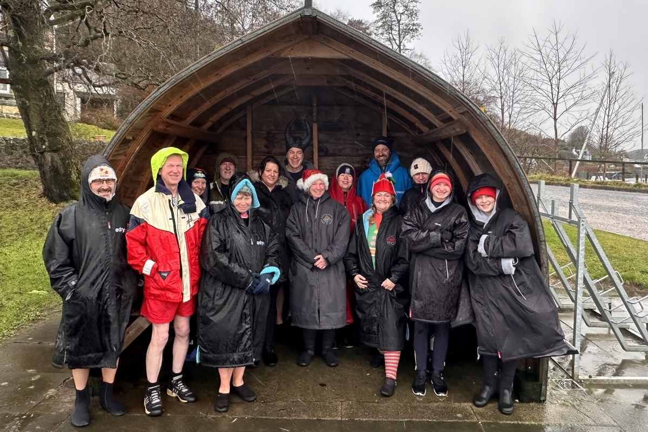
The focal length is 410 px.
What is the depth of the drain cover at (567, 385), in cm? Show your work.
Endpoints: (553, 380), (583, 389)
True span ≈ 27.7 cm
Span in the image = √((583 - 553)² + (389 - 380)²) = 31 px
Depth = focal length × true span / span in the image = 410 × 27.7 / 31 = 366.4 cm
